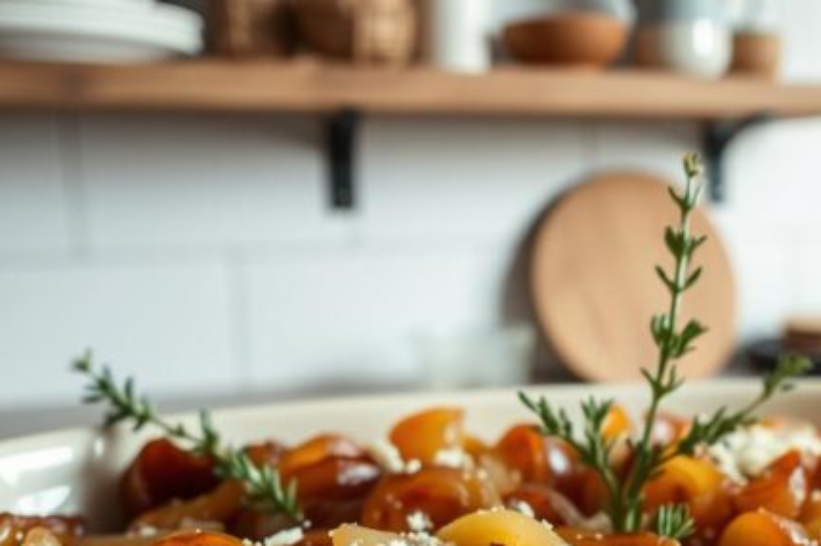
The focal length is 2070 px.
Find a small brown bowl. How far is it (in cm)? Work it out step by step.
Position in the image: (566, 39)
Edge pixels: (503, 41), (629, 37)
Size in pixels = sqrt((629 - 503)^2 + (41 - 37)^2) = 126 px
Physical size ≈ 14.0 cm
Distance = focal length * physical size / size in pixels = 2070 * 14.0 / 126 = 230.0 cm
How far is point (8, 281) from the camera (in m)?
2.235
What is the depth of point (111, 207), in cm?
227.5
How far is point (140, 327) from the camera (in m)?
2.324
